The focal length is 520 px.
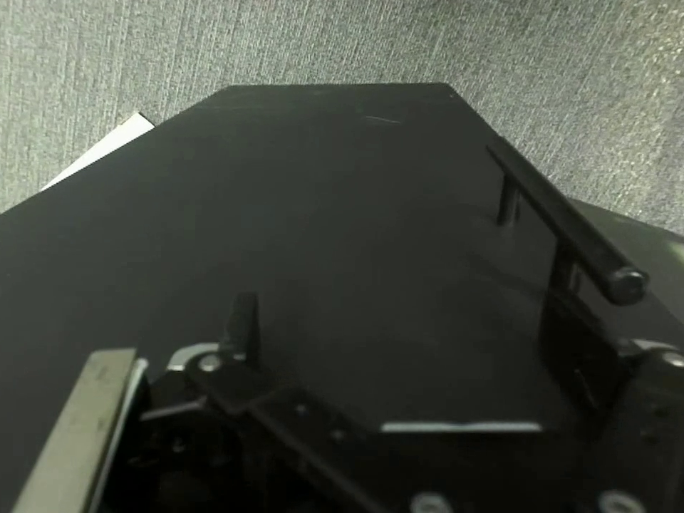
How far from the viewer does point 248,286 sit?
180 millimetres

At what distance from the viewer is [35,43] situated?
86.0 centimetres

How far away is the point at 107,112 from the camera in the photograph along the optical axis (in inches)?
35.31

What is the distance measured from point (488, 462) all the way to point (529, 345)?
0.075 m

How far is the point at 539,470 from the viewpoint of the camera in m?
0.087

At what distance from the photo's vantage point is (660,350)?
0.124m

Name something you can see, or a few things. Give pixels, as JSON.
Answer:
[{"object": "handle", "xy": [566, 221]}]

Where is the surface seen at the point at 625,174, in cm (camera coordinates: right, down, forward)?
(45.2, -13.2, 86.6)

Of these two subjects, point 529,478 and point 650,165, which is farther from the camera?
point 650,165

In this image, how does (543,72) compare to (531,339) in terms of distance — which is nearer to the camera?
(531,339)

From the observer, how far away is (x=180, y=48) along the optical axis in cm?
84.5

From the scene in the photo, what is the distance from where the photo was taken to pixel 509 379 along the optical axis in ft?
0.479

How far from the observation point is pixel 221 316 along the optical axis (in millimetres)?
167

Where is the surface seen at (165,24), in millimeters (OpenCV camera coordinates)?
(-285, -375, 832)

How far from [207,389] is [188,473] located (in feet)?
0.073

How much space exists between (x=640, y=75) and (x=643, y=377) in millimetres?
846

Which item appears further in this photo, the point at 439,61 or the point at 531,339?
the point at 439,61

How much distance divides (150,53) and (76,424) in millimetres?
886
